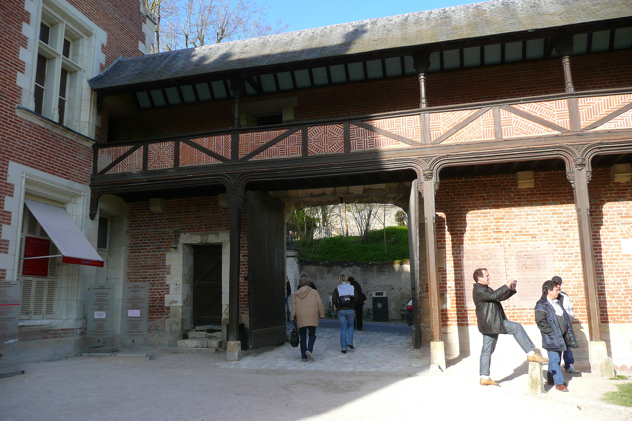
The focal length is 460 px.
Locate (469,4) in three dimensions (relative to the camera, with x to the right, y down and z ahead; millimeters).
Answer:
(3423, -4588, 10297)

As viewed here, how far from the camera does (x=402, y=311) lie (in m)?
16.7

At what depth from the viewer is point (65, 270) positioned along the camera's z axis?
9.20 meters

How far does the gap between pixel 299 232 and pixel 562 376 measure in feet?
57.6

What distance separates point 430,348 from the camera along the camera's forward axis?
735 cm

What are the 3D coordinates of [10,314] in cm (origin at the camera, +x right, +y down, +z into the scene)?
(-478, 164, 724)

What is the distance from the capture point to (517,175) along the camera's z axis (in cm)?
884

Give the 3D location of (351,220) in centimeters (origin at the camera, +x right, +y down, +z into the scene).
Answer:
(194, 54, 2506)

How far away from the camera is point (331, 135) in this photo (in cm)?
856

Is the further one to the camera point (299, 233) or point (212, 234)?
point (299, 233)

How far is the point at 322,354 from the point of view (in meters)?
8.45

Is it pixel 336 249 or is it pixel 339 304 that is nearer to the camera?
pixel 339 304

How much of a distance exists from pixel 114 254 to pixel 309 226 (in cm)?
1271

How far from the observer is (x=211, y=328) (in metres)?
10.4

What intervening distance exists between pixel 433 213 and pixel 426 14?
17.2 feet

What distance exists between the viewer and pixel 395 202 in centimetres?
1030

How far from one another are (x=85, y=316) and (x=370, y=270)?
37.0 feet

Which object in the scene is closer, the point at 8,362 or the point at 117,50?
the point at 8,362

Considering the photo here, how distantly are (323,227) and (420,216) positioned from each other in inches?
568

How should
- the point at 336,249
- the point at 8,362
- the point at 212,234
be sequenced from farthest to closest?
1. the point at 336,249
2. the point at 212,234
3. the point at 8,362

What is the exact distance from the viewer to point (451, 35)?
8.27 metres

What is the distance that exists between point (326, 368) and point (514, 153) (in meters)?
4.67

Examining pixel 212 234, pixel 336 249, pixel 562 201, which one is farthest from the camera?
pixel 336 249
